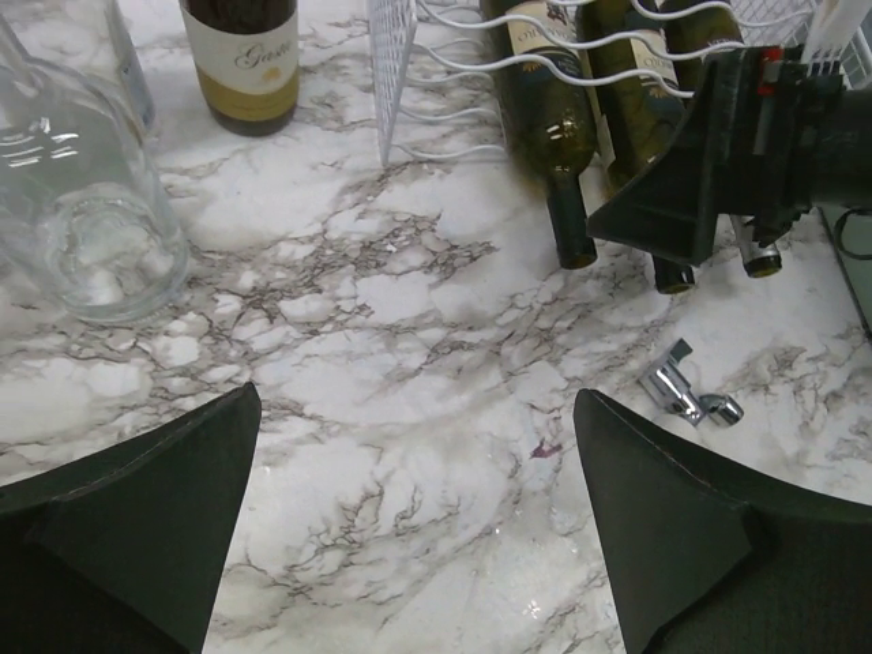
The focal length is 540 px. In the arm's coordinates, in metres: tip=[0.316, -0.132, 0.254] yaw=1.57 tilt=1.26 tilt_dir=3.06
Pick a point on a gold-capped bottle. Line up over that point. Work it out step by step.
Gold-capped bottle: pixel (243, 40)
Where the gripper would land: (351, 484)
Offset right in the picture ~ -0.093 m
Offset up in the picture ~ 0.265 m
Picture right, in the arm's axes = (cos(yaw), sin(yaw)) = (cos(1.57), sin(1.57)) = (0.001, 1.000)
Picture up, in the arm's axes = (-sin(yaw), cos(yaw)) = (-1.000, 0.001)
Move = offset right * picture right + offset up * picture up = -0.093 * (0.001, 1.000) + 0.265 * (-1.000, 0.001) = (-0.265, -0.093) m
Goal = tip + move = (0.316, -0.132) + (-0.265, -0.093) = (0.051, -0.225) m
Length of the move = sqrt((-0.265)**2 + (-0.093)**2) = 0.281 m
Lined up already (within 0.02 m)? 0.281 >= 0.02, so no
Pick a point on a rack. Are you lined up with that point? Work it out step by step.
Rack: pixel (431, 75)
Where the gripper would land: (351, 484)
Offset right in the picture ~ 0.052 m
Offset up in the picture ~ 0.368 m
Picture right, in the arm's axes = (cos(yaw), sin(yaw)) = (cos(1.57), sin(1.57)) = (0.001, 1.000)
Picture up, in the arm's axes = (-sin(yaw), cos(yaw)) = (-1.000, 0.001)
Move = offset right * picture right + offset up * picture up = 0.052 * (0.001, 1.000) + 0.368 * (-1.000, 0.001) = (-0.368, 0.052) m
Goal = tip + move = (0.316, -0.132) + (-0.368, 0.052) = (-0.052, -0.080) m
Length of the move = sqrt((-0.368)**2 + 0.052**2) = 0.372 m
Lined up (within 0.02 m)? 0.372 >= 0.02, so no
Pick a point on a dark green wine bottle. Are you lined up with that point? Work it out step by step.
Dark green wine bottle: pixel (547, 112)
Where the gripper would land: (351, 484)
Offset right in the picture ~ 0.131 m
Offset up in the picture ~ 0.279 m
Picture right, in the arm's axes = (cos(yaw), sin(yaw)) = (cos(1.57), sin(1.57)) = (0.001, 1.000)
Picture up, in the arm's axes = (-sin(yaw), cos(yaw)) = (-1.000, 0.001)
Move = offset right * picture right + offset up * picture up = 0.131 * (0.001, 1.000) + 0.279 * (-1.000, 0.001) = (-0.279, 0.131) m
Goal = tip + move = (0.316, -0.132) + (-0.279, 0.131) = (0.037, -0.001) m
Length of the move = sqrt((-0.279)**2 + 0.131**2) = 0.308 m
Lined up (within 0.02 m)? 0.308 >= 0.02, so no
